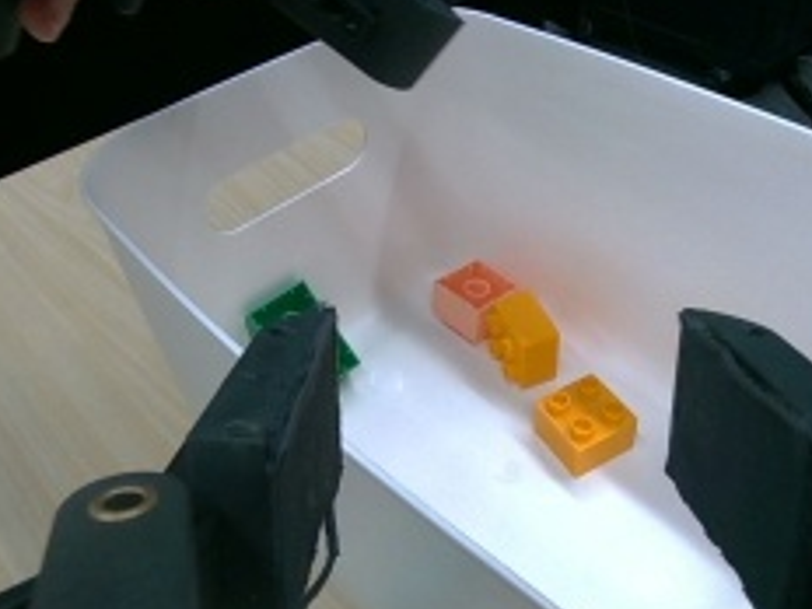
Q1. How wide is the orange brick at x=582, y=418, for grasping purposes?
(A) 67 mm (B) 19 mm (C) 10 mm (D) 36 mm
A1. (D)

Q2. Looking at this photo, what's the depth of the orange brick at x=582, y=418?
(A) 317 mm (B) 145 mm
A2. (A)

